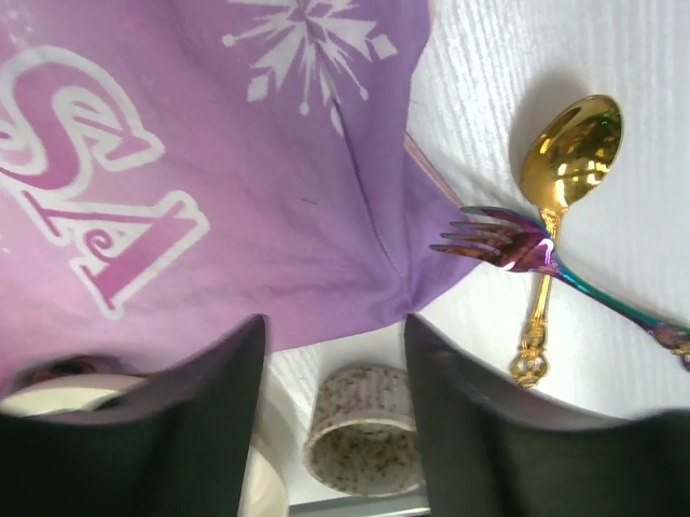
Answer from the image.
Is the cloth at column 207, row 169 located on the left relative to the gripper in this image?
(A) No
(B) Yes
B
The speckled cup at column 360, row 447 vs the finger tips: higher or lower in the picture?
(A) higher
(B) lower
B
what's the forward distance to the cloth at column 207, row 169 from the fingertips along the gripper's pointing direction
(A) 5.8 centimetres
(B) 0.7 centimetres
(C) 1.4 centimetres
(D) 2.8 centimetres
A
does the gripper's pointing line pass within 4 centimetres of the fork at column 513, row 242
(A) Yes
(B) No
B
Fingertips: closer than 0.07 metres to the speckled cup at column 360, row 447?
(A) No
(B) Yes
A
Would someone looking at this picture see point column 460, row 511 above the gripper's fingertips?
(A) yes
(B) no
B
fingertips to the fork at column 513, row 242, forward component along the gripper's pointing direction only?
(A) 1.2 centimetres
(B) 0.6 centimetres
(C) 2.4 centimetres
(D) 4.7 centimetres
D
